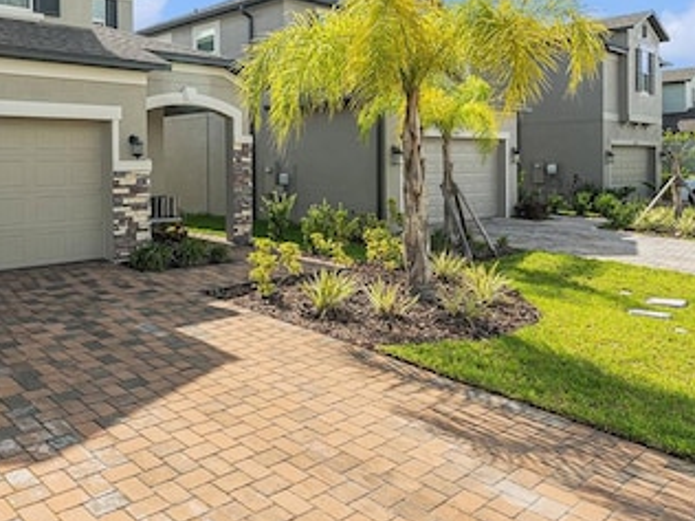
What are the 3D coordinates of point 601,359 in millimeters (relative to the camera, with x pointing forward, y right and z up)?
(7537, 2535, -971)

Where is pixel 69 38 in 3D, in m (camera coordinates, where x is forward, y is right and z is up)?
(10.04, -4.87, 3.90)

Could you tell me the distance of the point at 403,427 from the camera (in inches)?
214

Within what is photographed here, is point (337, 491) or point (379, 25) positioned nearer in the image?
point (337, 491)

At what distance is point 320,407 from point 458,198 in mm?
8353

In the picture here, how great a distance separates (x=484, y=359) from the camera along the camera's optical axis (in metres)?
7.18

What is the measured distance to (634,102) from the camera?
25.1 metres

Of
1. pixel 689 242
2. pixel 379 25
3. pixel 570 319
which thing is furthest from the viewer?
pixel 689 242

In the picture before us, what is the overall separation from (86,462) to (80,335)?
2836 millimetres

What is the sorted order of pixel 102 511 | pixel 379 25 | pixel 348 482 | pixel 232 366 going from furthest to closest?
pixel 379 25, pixel 232 366, pixel 348 482, pixel 102 511

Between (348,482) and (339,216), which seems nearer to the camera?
(348,482)

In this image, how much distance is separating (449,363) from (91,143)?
7.07 metres

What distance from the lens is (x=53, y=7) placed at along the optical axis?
10131 millimetres

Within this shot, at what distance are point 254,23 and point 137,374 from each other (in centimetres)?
1451

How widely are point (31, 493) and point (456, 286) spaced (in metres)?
6.90

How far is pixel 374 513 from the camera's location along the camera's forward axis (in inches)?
163

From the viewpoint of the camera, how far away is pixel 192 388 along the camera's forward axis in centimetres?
573

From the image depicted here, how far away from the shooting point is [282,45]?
8.96m

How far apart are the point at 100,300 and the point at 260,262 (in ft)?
7.66

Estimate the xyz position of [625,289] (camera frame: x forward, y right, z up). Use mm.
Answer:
(11285, 4202, -358)

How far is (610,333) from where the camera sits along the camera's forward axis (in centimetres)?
854

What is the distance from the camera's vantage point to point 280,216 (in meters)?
14.9

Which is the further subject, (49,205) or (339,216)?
(339,216)
